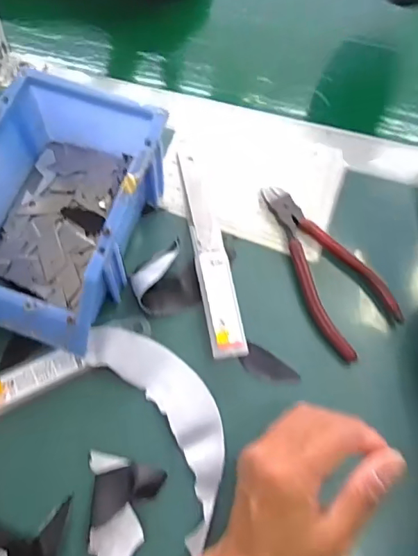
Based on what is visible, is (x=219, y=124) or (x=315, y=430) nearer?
(x=315, y=430)

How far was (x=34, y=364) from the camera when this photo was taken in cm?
35.0

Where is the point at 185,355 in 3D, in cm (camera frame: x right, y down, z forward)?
(-1.7, 5.8, 37.0)

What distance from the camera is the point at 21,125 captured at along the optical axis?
1.241ft

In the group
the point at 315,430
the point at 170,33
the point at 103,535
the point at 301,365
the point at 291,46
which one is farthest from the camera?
the point at 291,46

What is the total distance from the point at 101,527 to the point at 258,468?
11.7 cm

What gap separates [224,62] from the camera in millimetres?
650

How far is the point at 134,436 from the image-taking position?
13.59 inches

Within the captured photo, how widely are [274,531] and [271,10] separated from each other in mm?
571

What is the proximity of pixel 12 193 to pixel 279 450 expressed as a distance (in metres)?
0.28

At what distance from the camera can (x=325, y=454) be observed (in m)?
0.27

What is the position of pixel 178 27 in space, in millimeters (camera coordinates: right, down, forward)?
(-35, -281, 565)

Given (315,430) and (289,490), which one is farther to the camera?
(315,430)

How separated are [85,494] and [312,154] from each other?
1.073 ft

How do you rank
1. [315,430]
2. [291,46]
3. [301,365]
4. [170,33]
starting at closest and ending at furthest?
[315,430] < [301,365] < [170,33] < [291,46]

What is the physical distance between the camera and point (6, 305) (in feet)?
1.10

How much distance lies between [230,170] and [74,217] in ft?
0.45

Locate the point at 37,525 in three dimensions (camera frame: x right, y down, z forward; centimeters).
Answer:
(-11.2, 16.2, 31.8)

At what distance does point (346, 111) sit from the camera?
56.7 cm

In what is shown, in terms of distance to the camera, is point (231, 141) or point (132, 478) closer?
point (132, 478)

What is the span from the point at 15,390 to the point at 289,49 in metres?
0.52

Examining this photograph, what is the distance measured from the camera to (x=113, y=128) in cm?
39.0

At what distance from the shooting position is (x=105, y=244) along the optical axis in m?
0.32
